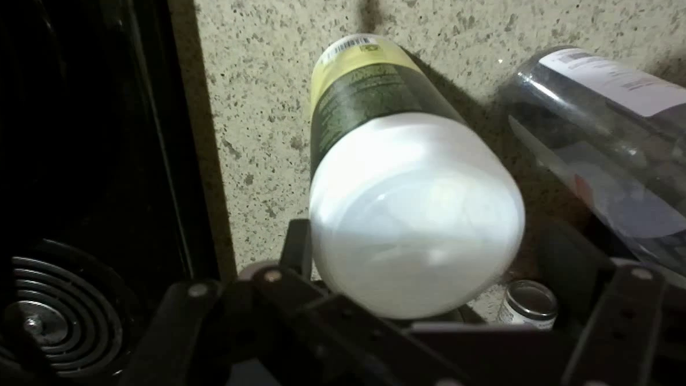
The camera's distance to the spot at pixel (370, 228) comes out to 14.1 cm.
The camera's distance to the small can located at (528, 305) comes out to 42.5 cm.
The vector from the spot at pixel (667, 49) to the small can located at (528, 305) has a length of 25.7 cm.
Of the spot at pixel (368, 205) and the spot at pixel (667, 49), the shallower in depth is the spot at pixel (368, 205).
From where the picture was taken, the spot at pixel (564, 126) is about 25.8 cm away.
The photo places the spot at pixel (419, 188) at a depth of 13.6 cm.
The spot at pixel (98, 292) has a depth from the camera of 36.3 cm.
